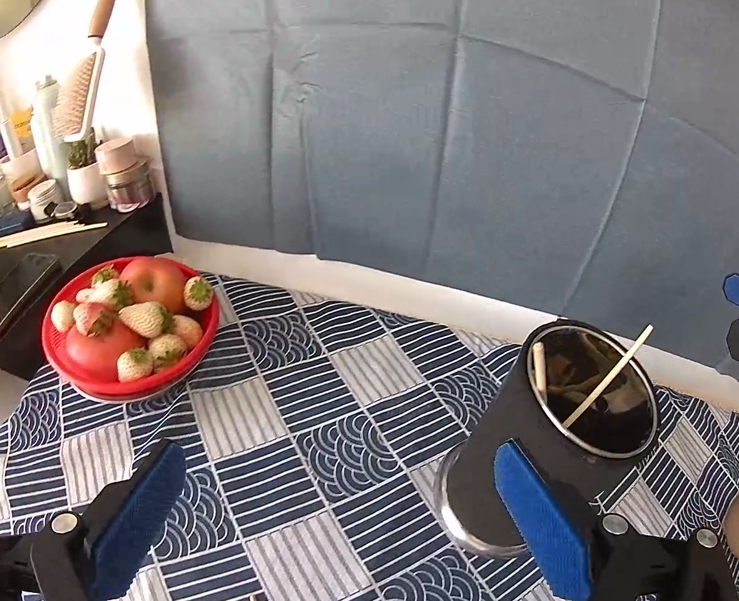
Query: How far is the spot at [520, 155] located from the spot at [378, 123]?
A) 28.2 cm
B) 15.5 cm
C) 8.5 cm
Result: B
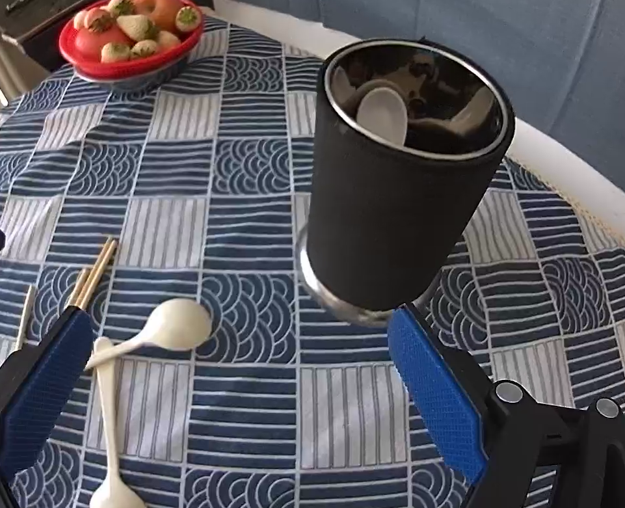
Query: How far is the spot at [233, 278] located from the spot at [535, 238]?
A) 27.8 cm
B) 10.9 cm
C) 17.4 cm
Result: A
